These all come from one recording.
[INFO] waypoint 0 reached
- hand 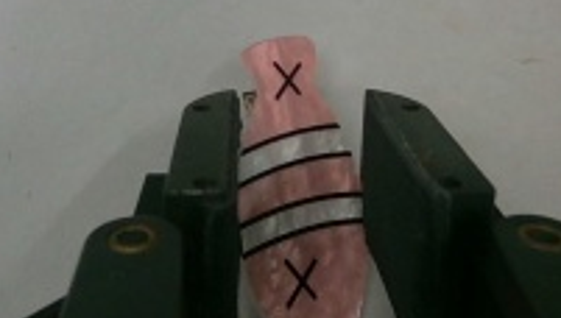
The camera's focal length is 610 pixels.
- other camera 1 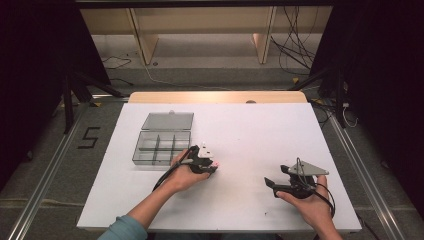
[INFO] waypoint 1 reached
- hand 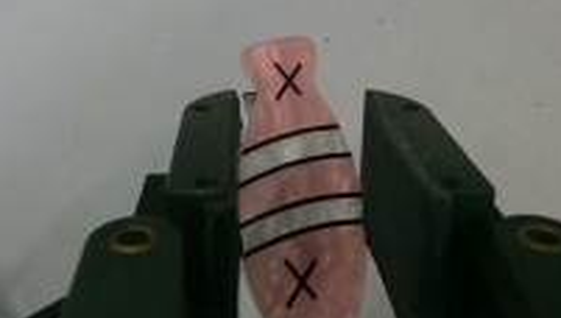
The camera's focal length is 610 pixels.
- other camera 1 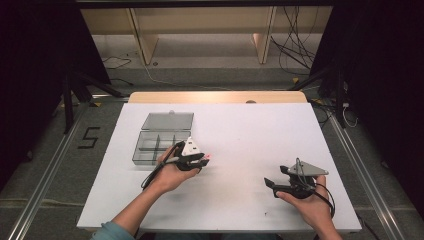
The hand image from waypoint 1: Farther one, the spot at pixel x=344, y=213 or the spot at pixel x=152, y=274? the spot at pixel x=344, y=213
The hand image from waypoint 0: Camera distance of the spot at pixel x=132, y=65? roughly 126mm
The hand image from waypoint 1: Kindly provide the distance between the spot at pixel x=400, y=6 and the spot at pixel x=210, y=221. roughly 134mm
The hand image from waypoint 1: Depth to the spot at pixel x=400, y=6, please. roughly 188mm
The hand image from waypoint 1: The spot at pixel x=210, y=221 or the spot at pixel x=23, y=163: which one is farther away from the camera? the spot at pixel x=23, y=163
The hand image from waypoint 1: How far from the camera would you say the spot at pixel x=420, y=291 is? roughly 79mm
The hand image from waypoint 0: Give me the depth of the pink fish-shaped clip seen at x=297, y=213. roughly 92mm
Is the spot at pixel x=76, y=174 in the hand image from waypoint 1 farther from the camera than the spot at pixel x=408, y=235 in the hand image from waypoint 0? yes
